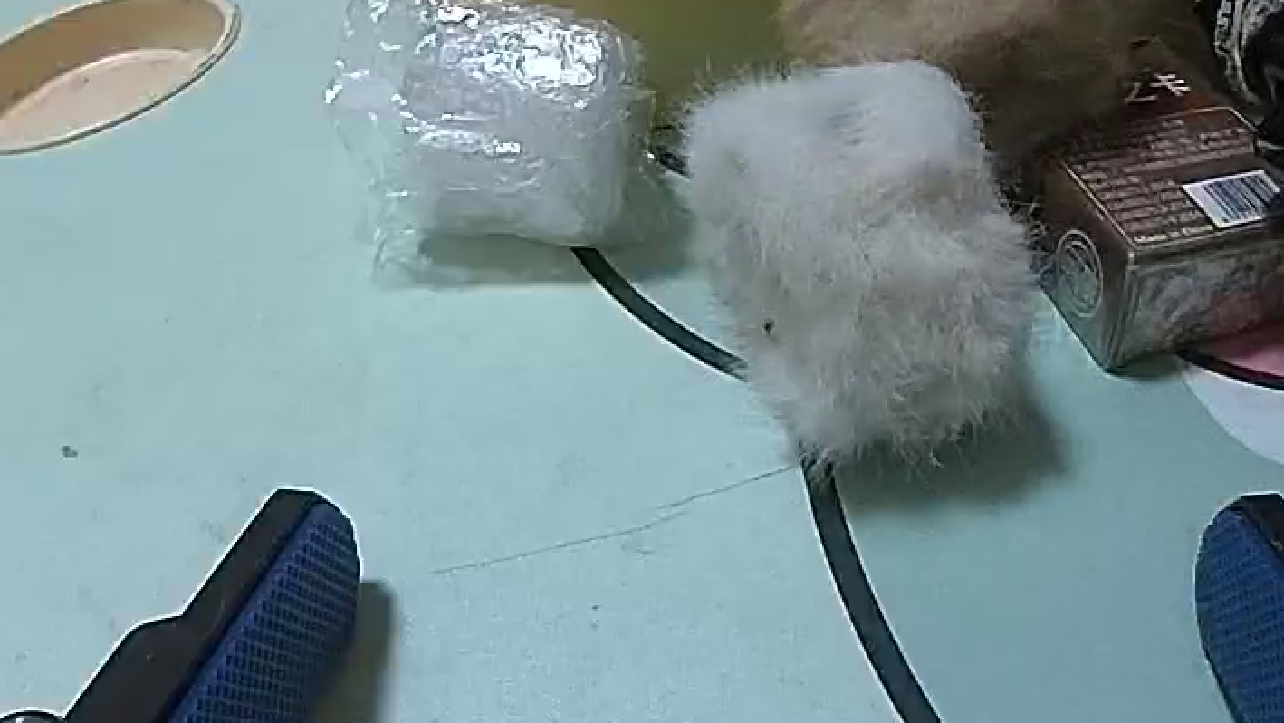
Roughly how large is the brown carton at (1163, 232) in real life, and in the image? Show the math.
Real size ≈ 3.6 cm
Endpoints: (1088, 130), (1236, 330)
Size in the image = √((1236 − 1088)² + (330 − 130)²) = 249 px
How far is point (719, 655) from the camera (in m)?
0.111
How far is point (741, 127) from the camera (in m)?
0.133
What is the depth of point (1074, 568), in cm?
12.1
